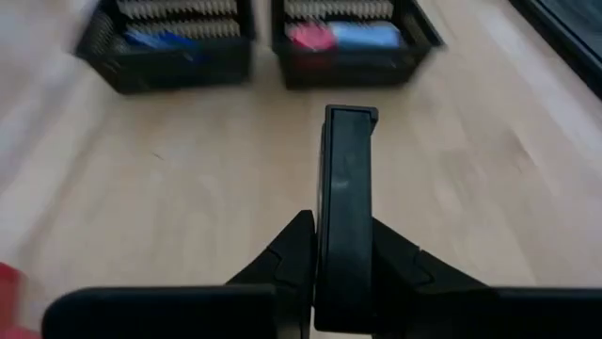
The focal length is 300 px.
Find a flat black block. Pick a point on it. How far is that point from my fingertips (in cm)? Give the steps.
Where the fingertips would meet: pixel (332, 223), depth: about 10.9 cm
Flat black block: pixel (346, 188), depth: about 7.8 cm
Ahead = object depth - fingertip depth = 7.8 - 10.9 = -3.1 cm
Right of the fingertips: about 0.1 cm
Down from the fingertips: about -1.4 cm
Distance = sqrt(ahead^2 + right^2 + down^2) = sqrt((-3.1)^2 + 0.1^2 + (-1.4)^2) = 3.4 cm
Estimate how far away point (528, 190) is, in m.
0.235
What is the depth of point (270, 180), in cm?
23.2
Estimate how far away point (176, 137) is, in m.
0.255
